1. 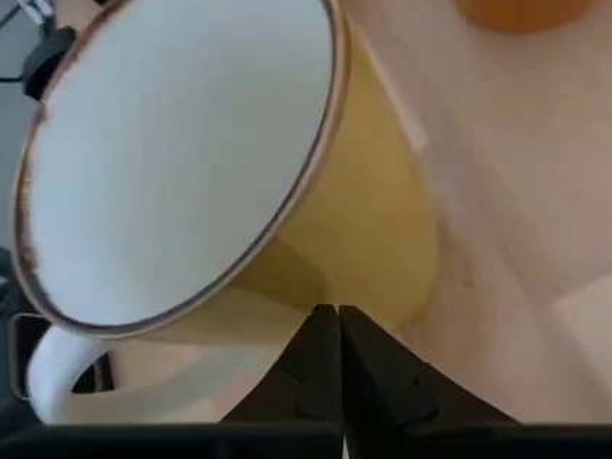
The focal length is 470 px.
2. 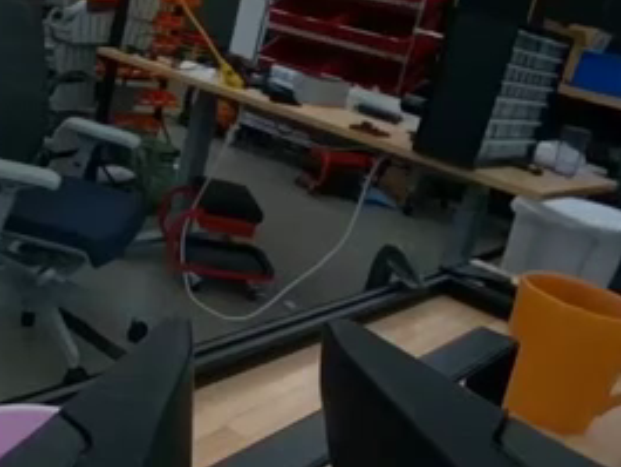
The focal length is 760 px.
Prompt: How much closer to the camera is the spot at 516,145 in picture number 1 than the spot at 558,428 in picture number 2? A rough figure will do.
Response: 16 inches

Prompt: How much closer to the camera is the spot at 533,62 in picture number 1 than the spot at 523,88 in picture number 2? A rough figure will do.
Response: 72 inches

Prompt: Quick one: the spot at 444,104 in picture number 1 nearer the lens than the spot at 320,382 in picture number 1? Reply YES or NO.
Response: NO

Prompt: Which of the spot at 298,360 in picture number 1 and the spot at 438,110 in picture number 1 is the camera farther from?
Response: The spot at 438,110 in picture number 1

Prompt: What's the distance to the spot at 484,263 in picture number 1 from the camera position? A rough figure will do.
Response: 7 inches

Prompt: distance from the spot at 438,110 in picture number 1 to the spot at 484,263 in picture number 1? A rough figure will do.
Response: 3 inches

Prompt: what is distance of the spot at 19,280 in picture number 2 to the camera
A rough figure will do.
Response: 78 inches

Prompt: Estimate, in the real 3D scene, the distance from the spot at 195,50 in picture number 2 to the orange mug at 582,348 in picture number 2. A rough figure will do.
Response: 105 inches

